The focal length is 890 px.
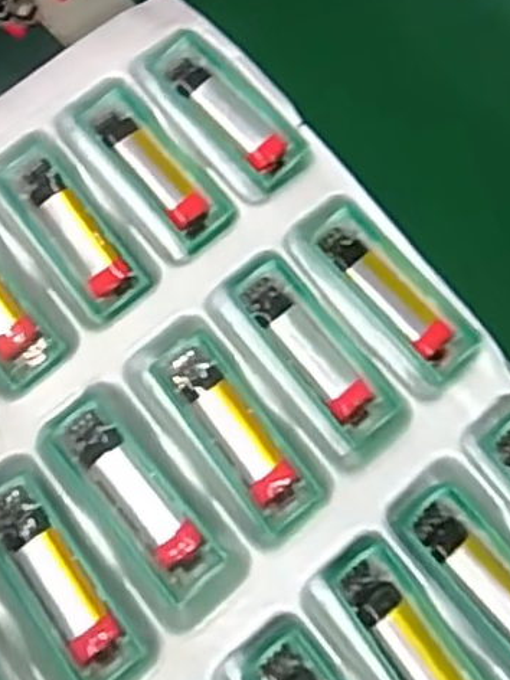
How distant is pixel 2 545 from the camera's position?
36.1 cm

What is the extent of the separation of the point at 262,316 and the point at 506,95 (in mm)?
260

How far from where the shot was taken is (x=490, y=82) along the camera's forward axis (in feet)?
1.78

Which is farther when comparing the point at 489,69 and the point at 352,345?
the point at 489,69

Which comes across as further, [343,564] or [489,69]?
[489,69]

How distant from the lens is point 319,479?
14.72 inches

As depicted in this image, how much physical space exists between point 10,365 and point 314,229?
0.14 m

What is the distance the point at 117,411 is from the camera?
0.37m

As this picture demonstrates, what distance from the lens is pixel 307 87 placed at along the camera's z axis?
549mm

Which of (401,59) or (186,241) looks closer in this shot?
(186,241)

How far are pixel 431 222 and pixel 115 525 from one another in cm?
29.5

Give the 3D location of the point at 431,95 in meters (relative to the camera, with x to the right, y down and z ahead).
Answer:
(0.111, -0.152, 0.549)

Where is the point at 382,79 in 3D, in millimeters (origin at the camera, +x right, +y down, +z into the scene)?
(81, -162, 547)

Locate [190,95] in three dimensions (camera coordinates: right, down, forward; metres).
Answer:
(-0.029, -0.112, 0.398)

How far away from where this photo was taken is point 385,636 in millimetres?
370

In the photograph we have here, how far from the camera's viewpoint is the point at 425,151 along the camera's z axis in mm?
558

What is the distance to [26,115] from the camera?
38.5 cm

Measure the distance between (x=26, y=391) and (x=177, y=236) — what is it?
9.0 cm

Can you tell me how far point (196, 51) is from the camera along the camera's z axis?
400 mm

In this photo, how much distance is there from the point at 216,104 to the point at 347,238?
8.5cm

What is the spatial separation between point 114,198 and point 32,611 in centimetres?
16.6
